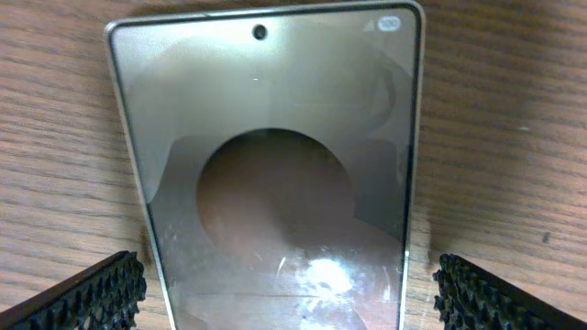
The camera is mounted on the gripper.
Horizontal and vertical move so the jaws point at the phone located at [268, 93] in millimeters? 6 mm to the left / 56 mm up.
